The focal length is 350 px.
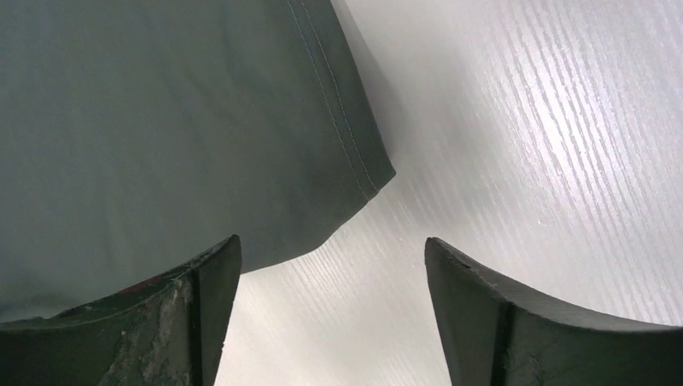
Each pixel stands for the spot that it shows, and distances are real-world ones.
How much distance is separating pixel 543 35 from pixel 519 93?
2.3cm

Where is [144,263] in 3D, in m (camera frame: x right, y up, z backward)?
(-0.141, -0.049, -0.247)

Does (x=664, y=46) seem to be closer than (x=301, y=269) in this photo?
Yes

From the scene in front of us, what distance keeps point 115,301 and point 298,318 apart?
151 millimetres

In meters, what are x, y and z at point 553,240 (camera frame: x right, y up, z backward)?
(0.097, -0.021, -0.159)

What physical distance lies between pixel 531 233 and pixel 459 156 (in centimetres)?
4.9

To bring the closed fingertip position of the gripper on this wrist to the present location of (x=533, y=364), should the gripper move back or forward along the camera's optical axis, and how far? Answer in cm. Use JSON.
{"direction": "back", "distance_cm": 8.2}

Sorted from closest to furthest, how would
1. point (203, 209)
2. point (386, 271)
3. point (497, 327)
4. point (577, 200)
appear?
point (497, 327), point (577, 200), point (386, 271), point (203, 209)

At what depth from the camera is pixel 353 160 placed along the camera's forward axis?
0.18 m

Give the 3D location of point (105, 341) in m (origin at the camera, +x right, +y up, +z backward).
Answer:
(-0.042, -0.026, -0.061)

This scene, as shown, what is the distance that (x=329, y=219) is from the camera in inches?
7.49

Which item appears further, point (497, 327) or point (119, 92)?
point (119, 92)

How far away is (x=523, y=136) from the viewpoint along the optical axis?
0.15m

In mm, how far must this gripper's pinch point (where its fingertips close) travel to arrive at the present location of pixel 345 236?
42

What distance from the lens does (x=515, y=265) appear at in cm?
16.7

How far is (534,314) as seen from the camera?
0.07 metres

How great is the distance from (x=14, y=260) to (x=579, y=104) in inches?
16.52

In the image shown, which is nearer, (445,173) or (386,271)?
(445,173)

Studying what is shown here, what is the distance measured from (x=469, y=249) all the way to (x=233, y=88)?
14.8 cm

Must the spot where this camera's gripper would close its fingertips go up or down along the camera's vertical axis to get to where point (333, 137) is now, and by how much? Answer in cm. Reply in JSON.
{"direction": "up", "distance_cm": 5.0}

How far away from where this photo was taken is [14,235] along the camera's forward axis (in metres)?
0.28

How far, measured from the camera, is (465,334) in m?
0.10

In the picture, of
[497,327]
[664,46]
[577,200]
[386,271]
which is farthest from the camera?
[386,271]

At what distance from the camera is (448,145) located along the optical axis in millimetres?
160

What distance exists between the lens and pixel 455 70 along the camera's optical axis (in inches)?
5.91

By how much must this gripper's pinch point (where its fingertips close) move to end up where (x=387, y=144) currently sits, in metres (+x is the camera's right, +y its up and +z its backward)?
(0.026, 0.045, -0.019)

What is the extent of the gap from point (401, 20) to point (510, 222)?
104mm
